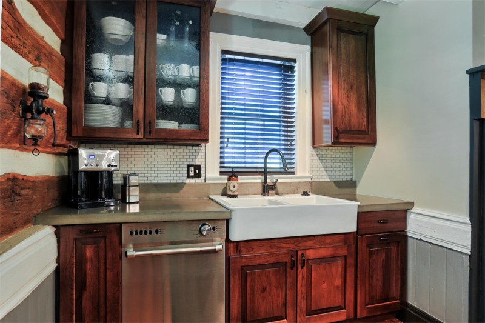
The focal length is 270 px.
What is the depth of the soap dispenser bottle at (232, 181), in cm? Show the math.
Opposite edges: (232, 168), (231, 197)
True size ≈ 23.9 cm
Size in the image = √((232 - 231)² + (197 - 168)²) = 29 px
Depth = focal length × true size / size in the image = 270 × 23.9 / 29 = 222.5 cm
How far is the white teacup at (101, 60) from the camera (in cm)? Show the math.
Opposite edges: (90, 60), (109, 60)
True size ≈ 12.7 cm
Size in the image = 109 - 90 = 19 px
Depth = focal length × true size / size in the image = 270 × 12.7 / 19 = 180.5 cm
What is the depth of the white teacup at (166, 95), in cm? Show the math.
Opposite edges: (166, 87), (166, 104)
True size ≈ 12.4 cm
Size in the image = 104 - 87 = 17 px
Depth = focal length × true size / size in the image = 270 × 12.4 / 17 = 196.9 cm
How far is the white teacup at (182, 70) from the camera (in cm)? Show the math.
Opposite edges: (175, 70), (190, 70)
True size ≈ 11.0 cm
Size in the image = 190 - 175 = 15 px
Depth = focal length × true size / size in the image = 270 × 11.0 / 15 = 198.0 cm
